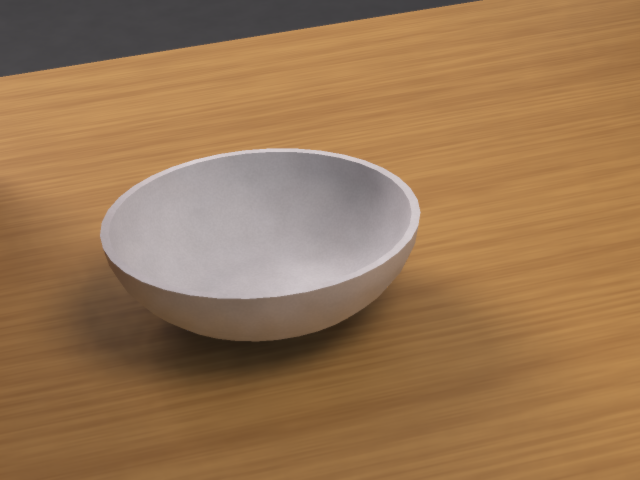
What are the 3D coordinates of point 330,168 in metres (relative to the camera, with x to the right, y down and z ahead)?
(0.004, -0.027, 0.624)

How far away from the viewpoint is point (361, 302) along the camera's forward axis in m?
0.554

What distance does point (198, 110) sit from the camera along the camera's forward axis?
749 mm

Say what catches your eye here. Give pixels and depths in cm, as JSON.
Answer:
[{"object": "bowl", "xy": [261, 241], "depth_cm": 62.5}]

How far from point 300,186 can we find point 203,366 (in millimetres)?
96

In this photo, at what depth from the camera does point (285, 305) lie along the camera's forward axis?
0.537 m

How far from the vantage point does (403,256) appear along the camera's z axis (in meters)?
0.562

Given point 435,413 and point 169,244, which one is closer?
point 435,413

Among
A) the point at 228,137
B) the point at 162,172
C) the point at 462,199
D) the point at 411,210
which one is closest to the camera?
the point at 411,210

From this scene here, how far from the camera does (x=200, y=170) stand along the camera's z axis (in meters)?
0.625

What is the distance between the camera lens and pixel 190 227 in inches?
24.47

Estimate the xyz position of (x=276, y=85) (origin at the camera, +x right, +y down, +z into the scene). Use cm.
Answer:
(-2.0, -7.1, 76.9)

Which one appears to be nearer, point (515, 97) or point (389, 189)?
point (389, 189)

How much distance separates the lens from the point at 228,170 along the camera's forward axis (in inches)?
24.76

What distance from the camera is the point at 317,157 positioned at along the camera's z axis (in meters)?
0.625

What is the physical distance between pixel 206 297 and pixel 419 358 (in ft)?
0.250

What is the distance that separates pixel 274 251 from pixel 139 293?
8.1 cm

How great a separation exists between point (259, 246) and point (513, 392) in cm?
12.8
